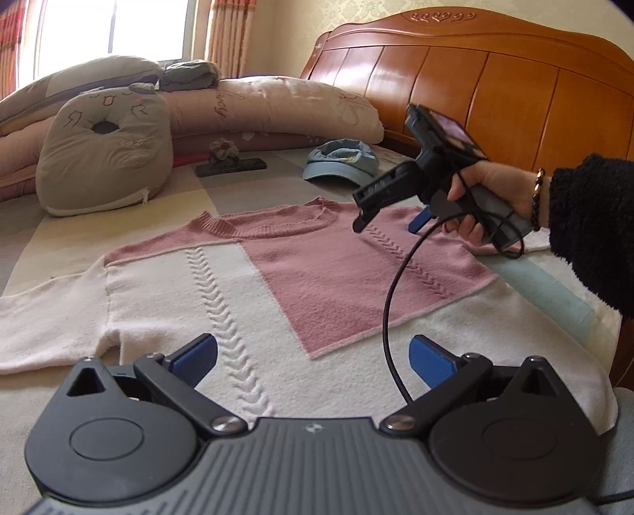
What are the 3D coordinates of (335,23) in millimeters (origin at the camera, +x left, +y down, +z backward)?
(-129, -1454, -1316)

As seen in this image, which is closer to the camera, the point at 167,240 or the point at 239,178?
the point at 167,240

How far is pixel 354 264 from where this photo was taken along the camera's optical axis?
1.109 feet

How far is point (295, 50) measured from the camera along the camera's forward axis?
67.66 inches

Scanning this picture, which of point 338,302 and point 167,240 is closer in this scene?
point 338,302

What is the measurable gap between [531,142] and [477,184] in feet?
1.938

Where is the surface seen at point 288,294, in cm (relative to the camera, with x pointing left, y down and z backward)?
(2.4, 2.7, -28.1)

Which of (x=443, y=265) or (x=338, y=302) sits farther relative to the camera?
(x=443, y=265)

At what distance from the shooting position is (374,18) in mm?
1073

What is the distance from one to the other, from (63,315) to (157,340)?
0.123 metres

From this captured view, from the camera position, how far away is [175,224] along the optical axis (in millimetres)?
392

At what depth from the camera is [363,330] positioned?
9.75 inches

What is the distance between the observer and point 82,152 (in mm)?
402

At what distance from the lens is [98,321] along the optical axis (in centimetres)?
21.9

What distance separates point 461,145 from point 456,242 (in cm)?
15.6

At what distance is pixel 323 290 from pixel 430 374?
18.1cm

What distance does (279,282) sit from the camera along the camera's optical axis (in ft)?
0.969
